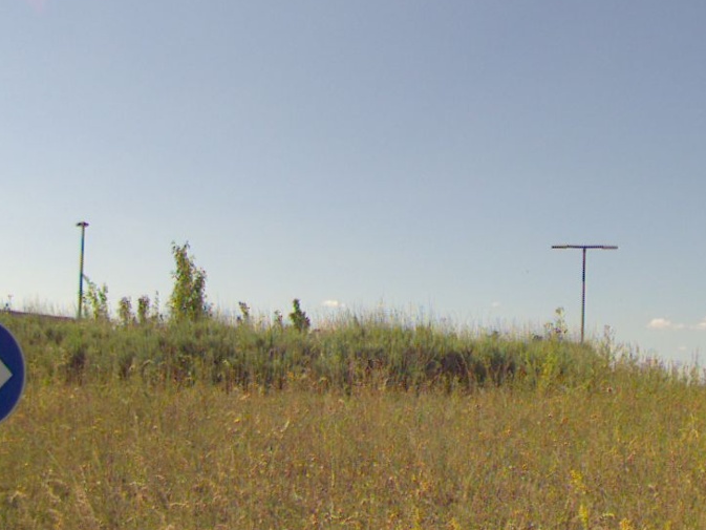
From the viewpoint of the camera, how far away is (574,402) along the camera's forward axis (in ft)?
36.4

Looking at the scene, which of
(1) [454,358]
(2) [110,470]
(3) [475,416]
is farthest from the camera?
(1) [454,358]

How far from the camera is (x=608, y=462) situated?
8.41 m

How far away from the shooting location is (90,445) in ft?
24.4

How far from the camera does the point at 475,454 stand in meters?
8.47

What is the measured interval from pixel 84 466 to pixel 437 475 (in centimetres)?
268

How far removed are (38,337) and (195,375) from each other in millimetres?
2686

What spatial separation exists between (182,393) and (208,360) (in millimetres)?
1716

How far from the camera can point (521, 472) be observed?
26.8ft

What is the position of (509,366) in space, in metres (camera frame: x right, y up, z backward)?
(1.71, -1.07, -11.20)

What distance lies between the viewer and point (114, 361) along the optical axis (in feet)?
37.0

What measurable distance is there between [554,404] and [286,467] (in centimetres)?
370

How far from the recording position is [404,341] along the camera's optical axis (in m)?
12.4

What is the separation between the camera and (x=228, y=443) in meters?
8.28

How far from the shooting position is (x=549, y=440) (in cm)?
892

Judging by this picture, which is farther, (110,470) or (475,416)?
(475,416)

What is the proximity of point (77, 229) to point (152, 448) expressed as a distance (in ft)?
103

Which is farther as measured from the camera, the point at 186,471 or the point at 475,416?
the point at 475,416

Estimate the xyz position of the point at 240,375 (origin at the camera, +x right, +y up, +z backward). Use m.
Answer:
(-1.23, -1.16, -11.33)

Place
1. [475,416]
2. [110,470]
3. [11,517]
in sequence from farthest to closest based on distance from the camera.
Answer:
[475,416] → [110,470] → [11,517]

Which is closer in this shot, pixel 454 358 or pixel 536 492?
pixel 536 492

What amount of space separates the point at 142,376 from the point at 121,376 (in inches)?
9.7

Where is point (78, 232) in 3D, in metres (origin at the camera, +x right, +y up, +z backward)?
(-10.12, 1.11, -38.44)
